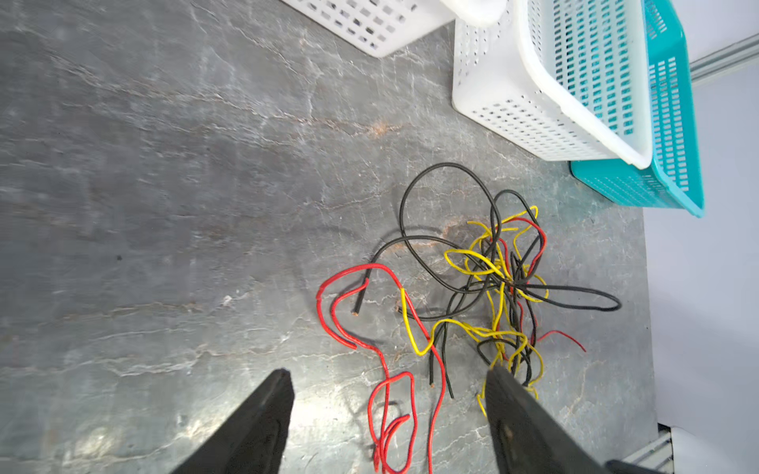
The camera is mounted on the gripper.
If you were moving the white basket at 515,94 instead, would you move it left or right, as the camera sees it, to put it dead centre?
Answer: left
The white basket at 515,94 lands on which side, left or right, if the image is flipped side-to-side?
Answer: left
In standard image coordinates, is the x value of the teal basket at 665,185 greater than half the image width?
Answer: yes
